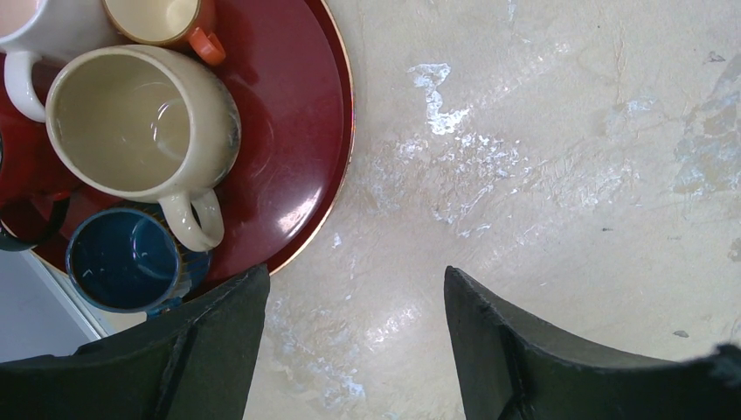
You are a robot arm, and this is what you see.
> With the camera turning leftward, would whatever is at the centre of the current view leave the shot earlier or later than the cream ceramic mug at (145, 130)?
(A) later
(B) earlier
(B) earlier
> After mirroring the image left-to-right, on which side of the gripper, right or left, would the cream ceramic mug at (145, 130) sit?
(A) right
(B) left
(A) right
> If you index the photo as a matrix with rows counted from the top, does the orange mug at (170, 24) sit in an earlier row than the cream ceramic mug at (145, 130)?
(A) no
(B) yes
(B) yes
